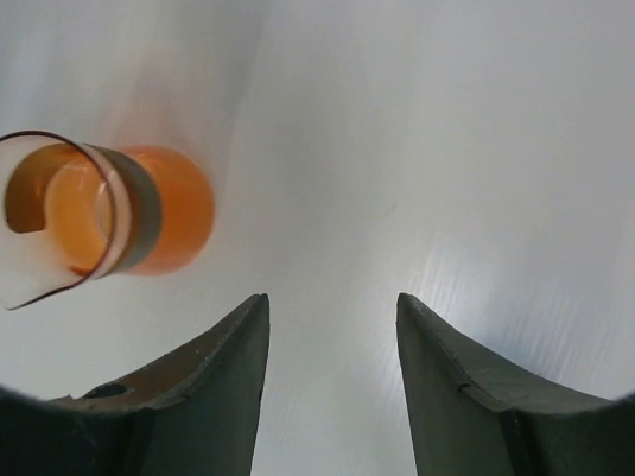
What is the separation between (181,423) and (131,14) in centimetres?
33.4

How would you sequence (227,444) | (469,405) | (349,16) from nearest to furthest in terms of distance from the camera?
(469,405) < (227,444) < (349,16)

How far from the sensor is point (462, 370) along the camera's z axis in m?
0.08

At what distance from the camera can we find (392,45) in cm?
31.6

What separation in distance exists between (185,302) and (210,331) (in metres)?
0.24

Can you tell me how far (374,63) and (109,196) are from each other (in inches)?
7.81

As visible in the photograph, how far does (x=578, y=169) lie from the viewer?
312mm

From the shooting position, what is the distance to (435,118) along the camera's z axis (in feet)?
1.04

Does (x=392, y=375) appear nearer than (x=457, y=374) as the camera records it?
No

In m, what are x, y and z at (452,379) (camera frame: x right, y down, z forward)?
(0.024, 0.025, 0.080)

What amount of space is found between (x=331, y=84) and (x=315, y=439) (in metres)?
0.25

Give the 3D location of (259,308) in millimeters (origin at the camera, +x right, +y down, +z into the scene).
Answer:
(-17, 21, 137)

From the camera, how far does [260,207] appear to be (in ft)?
1.08

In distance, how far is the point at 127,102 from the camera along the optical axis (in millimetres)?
330

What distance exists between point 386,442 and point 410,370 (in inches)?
9.45

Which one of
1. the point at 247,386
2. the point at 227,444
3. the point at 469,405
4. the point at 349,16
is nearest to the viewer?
the point at 469,405

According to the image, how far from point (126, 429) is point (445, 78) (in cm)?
31.3

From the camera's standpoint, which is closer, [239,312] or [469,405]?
[469,405]

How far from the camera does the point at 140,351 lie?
340 millimetres

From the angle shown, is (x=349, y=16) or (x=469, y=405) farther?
(x=349, y=16)

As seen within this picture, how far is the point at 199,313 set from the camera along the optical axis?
336 mm

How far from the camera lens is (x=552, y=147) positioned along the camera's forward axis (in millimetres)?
313

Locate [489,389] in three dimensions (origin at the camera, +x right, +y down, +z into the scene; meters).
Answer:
(0.028, 0.025, 0.073)
